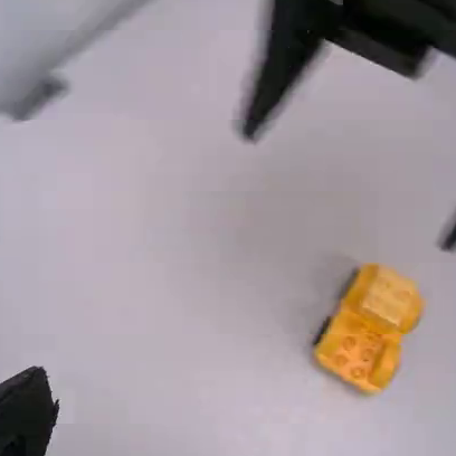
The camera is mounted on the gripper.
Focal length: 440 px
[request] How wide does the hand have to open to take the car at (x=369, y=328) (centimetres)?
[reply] 5.5
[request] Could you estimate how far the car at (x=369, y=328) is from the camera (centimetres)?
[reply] 33.3
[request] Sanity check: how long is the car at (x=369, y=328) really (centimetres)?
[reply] 9.2
